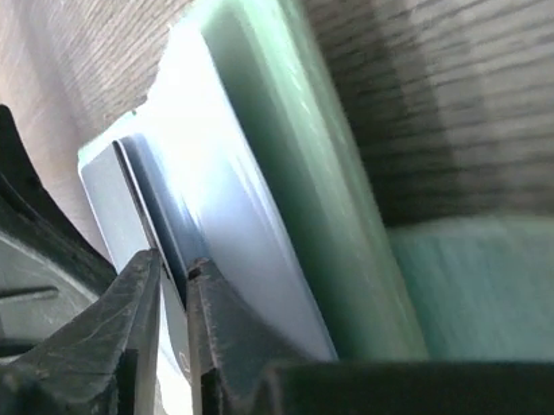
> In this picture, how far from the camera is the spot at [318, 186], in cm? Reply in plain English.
The distance between the lens and the spot at [318, 186] is 9.2 cm.
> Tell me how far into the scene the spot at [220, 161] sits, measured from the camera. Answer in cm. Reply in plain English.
As far as I can tell, the spot at [220, 161] is 11.3 cm from the camera.
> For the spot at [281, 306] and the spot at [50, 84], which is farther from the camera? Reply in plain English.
In this photo, of the spot at [281, 306] and the spot at [50, 84], the more distant one is the spot at [50, 84].
